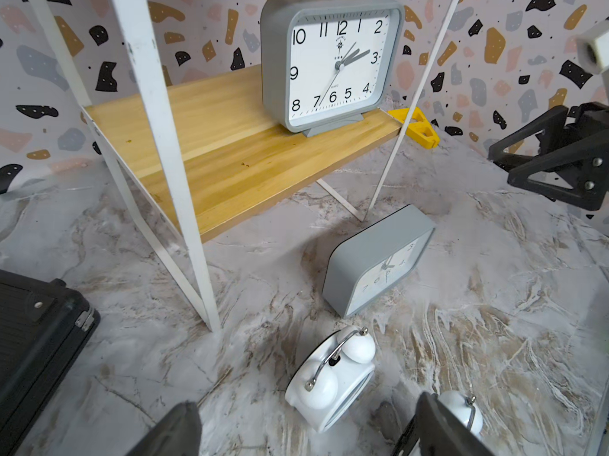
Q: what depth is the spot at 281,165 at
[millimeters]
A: Looks like 285 mm.
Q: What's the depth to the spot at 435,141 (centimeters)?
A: I'd say 63.3 cm.
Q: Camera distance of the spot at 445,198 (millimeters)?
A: Depth: 545 mm.
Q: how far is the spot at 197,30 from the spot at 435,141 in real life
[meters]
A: My estimate is 0.492 m.
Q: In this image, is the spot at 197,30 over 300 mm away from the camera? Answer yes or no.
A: yes
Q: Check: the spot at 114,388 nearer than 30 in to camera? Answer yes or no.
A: yes
